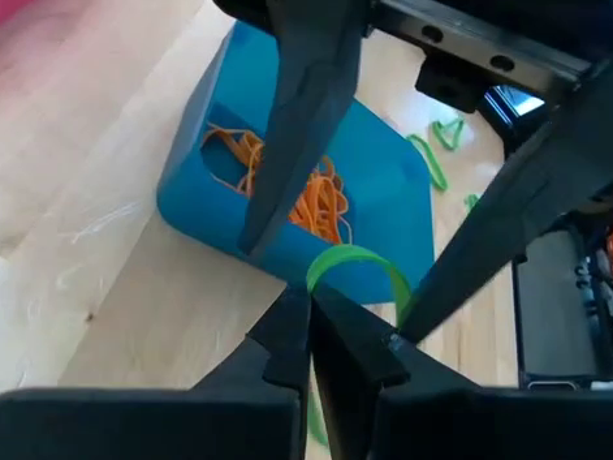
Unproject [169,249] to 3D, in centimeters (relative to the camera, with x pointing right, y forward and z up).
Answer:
(-7.9, 23.8, -1.1)

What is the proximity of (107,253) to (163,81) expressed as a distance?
0.129 meters

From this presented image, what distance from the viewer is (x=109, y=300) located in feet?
0.672

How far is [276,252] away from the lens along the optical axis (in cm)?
24.6

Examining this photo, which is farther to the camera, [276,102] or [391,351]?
[276,102]

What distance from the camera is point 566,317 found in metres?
2.966

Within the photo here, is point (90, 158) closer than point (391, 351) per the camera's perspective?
No

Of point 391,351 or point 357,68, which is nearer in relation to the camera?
point 391,351

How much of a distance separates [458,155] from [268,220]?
1.669ft

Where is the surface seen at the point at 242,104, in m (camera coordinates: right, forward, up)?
(-0.046, 0.298, 0.089)

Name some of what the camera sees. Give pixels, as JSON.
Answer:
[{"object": "green rubber band", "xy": [359, 265]}]

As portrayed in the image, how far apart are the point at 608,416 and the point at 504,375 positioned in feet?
1.551

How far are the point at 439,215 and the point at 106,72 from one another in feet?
1.171

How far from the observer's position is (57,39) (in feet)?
0.763

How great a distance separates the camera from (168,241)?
239 millimetres

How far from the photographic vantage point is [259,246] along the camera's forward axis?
108 mm

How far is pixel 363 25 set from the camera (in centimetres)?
11.9

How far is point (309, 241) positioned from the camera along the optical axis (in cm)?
22.6
